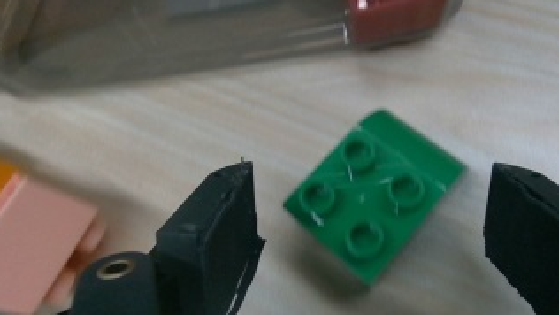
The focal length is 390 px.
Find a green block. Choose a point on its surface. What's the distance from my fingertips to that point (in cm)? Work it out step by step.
Where the fingertips would meet: at (367, 185), depth ~ 11.2 cm
Green block: at (361, 202), depth ~ 11.1 cm
Ahead = object depth - fingertip depth = 11.1 - 11.2 = -0.1 cm
Right of the fingertips ~ -0.2 cm
Down from the fingertips ~ 0.5 cm
Straight-line distance = sqrt(ahead**2 + right**2 + down**2) = sqrt((-0.1)**2 + (-0.2)**2 + 0.5**2) = 0.5 cm
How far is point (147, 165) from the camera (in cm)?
13.7
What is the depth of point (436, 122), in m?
0.13
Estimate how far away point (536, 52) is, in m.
0.14
